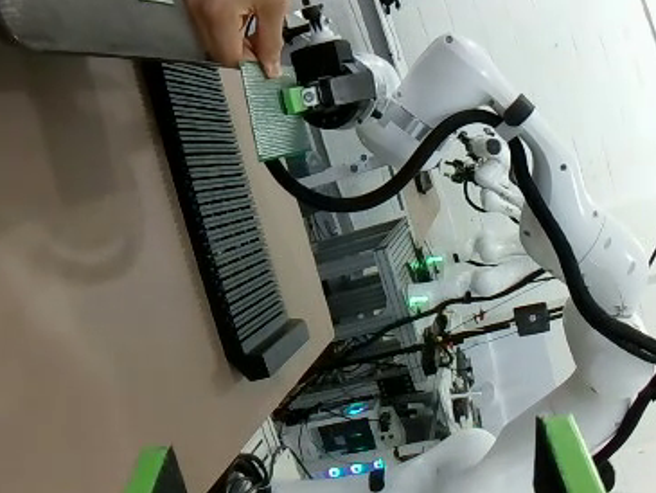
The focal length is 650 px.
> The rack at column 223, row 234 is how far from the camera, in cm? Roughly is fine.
82 cm
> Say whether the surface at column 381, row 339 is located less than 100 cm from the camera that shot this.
nope
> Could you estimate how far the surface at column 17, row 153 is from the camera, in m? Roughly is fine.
0.51 m
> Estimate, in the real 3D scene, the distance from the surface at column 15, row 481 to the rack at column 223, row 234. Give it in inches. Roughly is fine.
18 in
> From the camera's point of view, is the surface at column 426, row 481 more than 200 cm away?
nope
